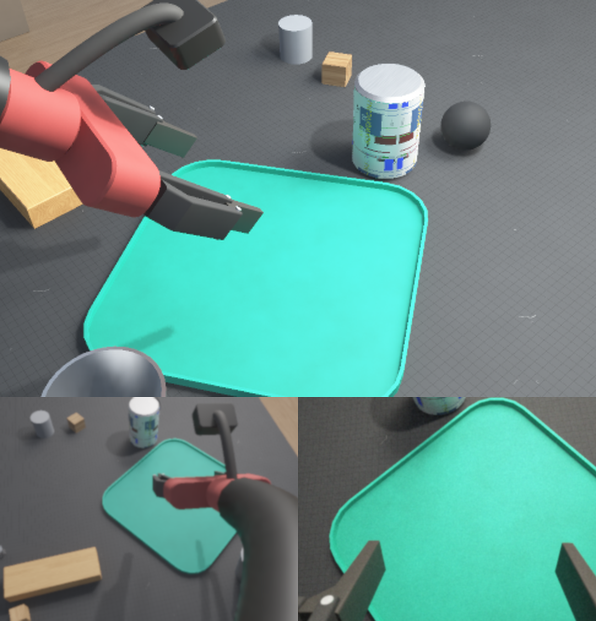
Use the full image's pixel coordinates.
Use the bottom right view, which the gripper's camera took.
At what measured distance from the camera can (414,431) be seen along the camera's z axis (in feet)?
1.06

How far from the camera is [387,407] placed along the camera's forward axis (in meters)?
0.34

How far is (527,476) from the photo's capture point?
27.6 cm

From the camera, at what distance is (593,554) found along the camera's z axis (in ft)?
0.78

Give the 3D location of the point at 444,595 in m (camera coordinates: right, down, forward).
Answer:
(-0.001, 0.092, 0.252)

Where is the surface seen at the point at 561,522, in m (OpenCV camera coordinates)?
(0.129, 0.015, 0.253)

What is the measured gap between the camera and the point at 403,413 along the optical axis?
33.6cm

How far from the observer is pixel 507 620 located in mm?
234

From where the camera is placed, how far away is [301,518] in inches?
12.29

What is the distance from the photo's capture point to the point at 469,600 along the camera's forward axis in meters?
0.25

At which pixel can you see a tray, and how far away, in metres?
[493,556], 0.255 metres
